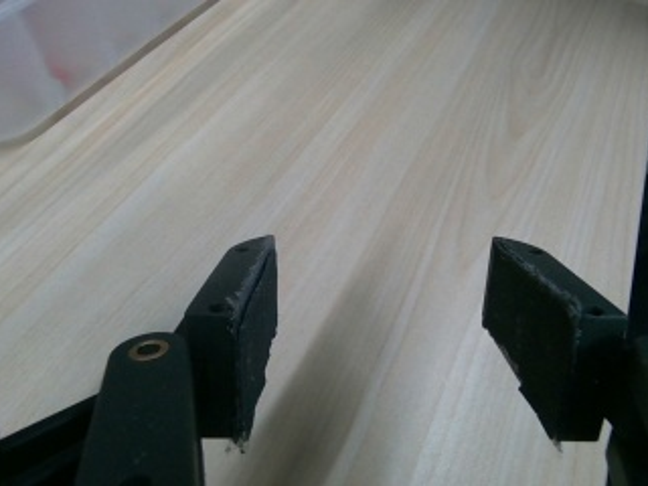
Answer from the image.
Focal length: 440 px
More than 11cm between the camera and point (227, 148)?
yes
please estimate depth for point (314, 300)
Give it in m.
0.152
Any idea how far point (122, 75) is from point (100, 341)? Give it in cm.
11.2
